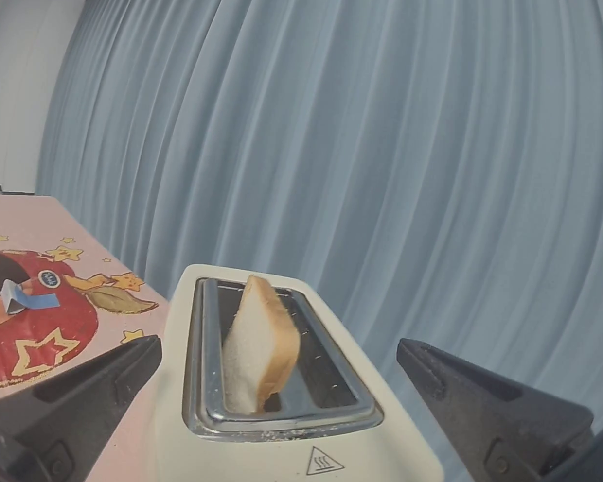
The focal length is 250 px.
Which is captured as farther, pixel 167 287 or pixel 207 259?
pixel 167 287

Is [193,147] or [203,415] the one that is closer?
[203,415]

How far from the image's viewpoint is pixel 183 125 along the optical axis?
37.80 inches

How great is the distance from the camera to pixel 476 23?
1.741ft

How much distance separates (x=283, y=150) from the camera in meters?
0.842

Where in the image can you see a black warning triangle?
[324,459]

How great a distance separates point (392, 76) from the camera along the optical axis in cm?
66.5

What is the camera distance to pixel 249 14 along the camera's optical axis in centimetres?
79.8

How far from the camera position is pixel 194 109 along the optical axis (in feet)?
3.098

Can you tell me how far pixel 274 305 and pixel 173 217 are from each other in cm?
107.4

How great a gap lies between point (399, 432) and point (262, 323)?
89 millimetres

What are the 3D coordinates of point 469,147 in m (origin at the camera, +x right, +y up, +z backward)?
(0.501, 0.262, -0.638)

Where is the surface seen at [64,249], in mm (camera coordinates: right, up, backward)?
(-507, -31, -412)

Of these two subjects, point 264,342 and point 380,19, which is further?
point 380,19

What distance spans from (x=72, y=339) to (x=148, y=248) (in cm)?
101.2

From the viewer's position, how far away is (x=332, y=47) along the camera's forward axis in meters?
0.698

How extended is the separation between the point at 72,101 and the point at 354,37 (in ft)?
8.648

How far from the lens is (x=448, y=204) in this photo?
67.7 cm
